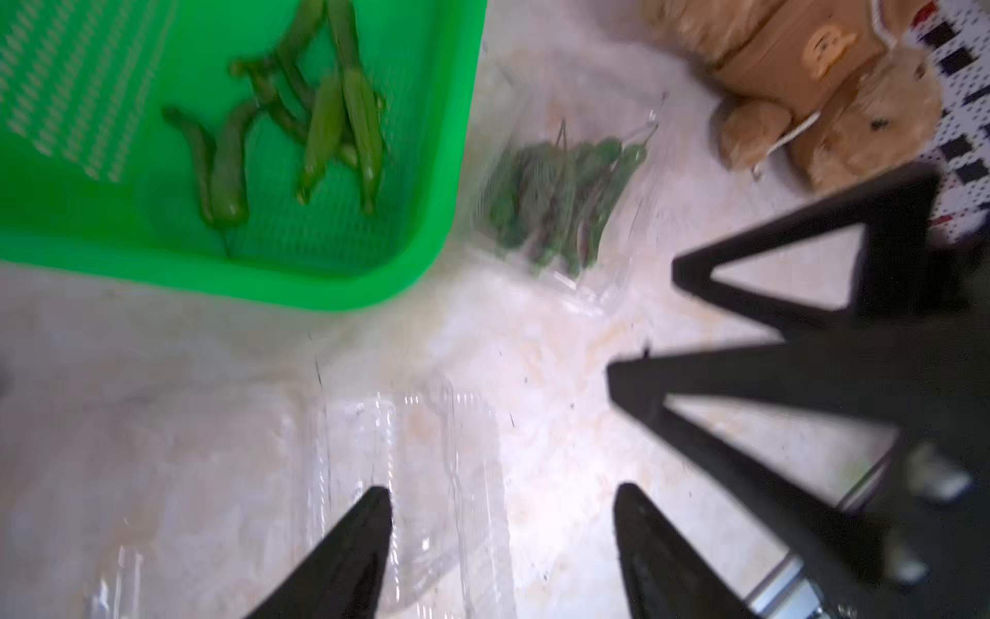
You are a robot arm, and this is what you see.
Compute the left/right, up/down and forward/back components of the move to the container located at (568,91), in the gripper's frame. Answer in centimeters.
Right 7.1cm, up 11.0cm and forward 33.2cm.

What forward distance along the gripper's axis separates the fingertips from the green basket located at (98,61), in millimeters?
239mm.

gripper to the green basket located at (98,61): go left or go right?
Left.

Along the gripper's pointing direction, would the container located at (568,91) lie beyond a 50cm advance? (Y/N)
N.

